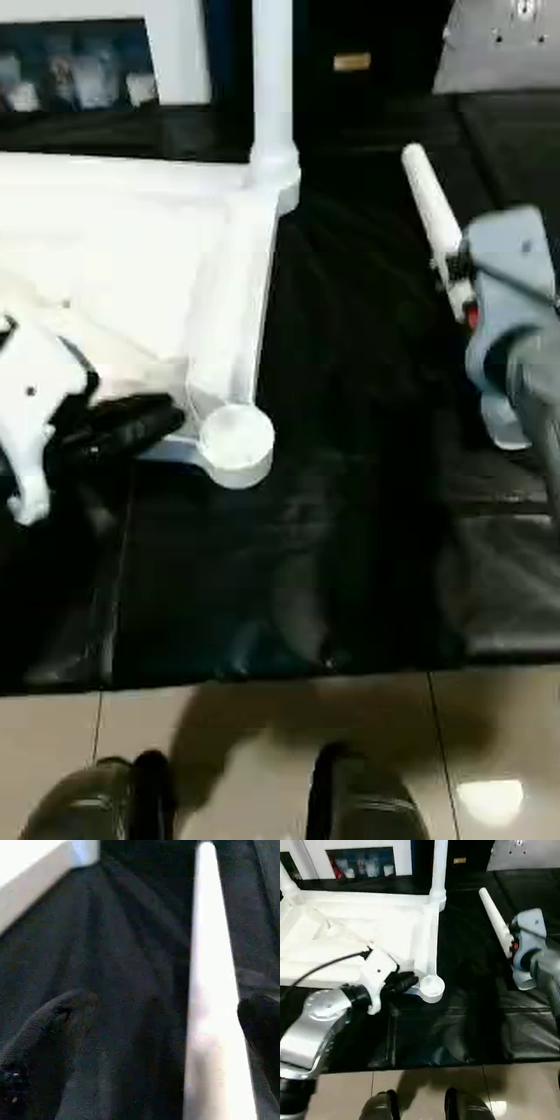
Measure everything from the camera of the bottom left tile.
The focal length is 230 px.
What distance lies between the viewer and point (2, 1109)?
2.04 inches

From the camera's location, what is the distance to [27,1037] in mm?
65

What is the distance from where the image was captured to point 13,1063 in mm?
58

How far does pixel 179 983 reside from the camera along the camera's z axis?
0.576 ft
